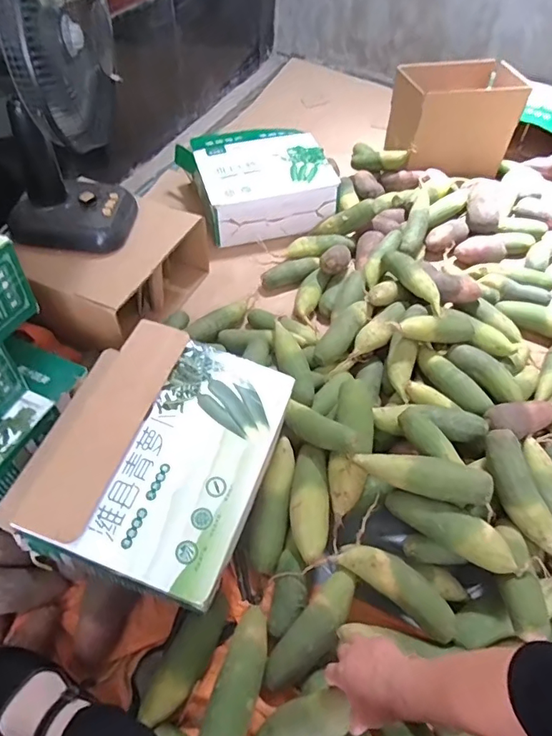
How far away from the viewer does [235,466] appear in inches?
26.62

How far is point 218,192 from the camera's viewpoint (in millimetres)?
1250

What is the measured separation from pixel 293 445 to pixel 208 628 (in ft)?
1.045

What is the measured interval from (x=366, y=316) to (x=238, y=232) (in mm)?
465

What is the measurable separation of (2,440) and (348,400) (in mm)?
591

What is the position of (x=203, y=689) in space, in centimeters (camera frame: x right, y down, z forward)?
(-10.2, 45.4, 67.0)

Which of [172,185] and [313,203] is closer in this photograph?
[313,203]

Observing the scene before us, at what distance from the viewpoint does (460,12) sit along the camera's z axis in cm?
182.8

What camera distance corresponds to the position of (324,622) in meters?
0.673

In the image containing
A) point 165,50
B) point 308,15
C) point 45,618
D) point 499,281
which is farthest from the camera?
point 308,15

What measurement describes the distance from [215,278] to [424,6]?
1.518 metres

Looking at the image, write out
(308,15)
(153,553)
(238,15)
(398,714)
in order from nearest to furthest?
1. (398,714)
2. (153,553)
3. (238,15)
4. (308,15)

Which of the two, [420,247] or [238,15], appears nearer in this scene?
[420,247]

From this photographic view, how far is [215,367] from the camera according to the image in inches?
29.65

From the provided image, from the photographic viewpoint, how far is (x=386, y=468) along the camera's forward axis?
750 mm

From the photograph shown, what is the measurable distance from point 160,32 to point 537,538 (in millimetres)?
1640

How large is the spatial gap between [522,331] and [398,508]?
63.8 cm

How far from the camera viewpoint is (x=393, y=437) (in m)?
0.881

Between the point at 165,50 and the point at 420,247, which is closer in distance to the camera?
the point at 420,247

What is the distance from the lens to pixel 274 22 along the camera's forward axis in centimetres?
206.6

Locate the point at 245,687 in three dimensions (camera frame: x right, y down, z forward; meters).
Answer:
(-0.040, 0.426, 0.632)

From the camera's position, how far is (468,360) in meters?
0.958

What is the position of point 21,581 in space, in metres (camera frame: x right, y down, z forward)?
(-0.377, 0.316, 0.703)
